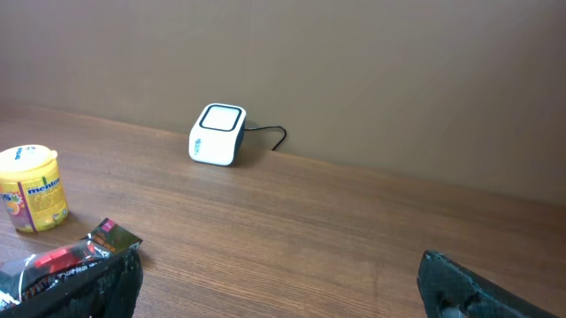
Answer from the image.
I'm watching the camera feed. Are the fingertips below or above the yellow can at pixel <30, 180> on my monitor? Below.
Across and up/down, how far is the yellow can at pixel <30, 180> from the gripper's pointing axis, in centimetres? Left 27.9 cm, down 8.3 cm.
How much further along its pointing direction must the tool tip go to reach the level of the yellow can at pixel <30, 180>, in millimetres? About 202 mm.
